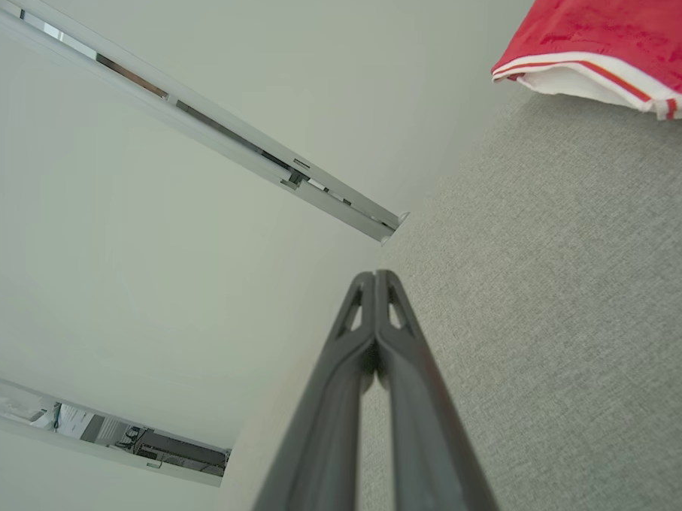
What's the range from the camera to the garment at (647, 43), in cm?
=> Its depth is about 18.3 cm.
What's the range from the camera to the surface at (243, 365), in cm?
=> Its depth is about 108.6 cm.
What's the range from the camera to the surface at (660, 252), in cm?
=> Its depth is about 16.3 cm.
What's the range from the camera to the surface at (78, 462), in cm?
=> Its depth is about 94.8 cm.
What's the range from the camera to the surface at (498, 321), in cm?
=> Its depth is about 23.1 cm.
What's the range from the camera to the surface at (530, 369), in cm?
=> Its depth is about 19.7 cm.
